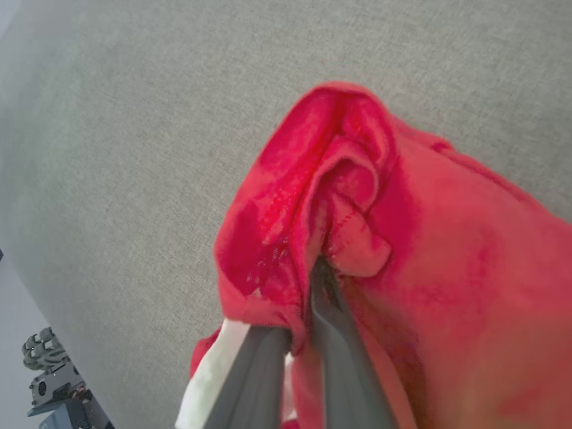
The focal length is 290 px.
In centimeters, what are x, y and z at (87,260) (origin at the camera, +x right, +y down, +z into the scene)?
(-14.4, 3.4, 22.0)

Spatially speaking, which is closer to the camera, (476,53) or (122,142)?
(476,53)

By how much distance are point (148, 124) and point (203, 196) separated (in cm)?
7.8

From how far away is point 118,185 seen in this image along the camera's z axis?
0.213 meters

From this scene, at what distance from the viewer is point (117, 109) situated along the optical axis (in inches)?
9.03

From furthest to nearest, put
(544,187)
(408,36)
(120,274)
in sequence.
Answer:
(120,274), (408,36), (544,187)

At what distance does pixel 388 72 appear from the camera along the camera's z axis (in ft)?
0.484

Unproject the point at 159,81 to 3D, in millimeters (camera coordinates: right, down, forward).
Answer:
(-91, -95, 216)

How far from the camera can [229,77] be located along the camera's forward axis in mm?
189

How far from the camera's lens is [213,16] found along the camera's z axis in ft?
0.692

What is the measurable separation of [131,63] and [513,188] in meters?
0.269

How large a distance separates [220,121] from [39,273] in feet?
0.667

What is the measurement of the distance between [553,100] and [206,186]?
17.4 cm

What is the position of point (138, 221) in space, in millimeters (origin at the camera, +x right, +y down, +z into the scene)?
(-97, 5, 198)

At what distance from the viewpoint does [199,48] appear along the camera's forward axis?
207 millimetres

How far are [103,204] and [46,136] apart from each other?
0.384ft

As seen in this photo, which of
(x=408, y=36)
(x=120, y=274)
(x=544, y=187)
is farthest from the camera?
(x=120, y=274)

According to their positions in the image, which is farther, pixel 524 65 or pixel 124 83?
pixel 124 83

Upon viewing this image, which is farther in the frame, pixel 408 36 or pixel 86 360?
pixel 86 360

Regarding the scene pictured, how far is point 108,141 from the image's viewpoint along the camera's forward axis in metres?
0.227

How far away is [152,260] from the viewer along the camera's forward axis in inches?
7.39

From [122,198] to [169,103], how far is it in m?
0.073

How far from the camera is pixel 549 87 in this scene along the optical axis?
119mm
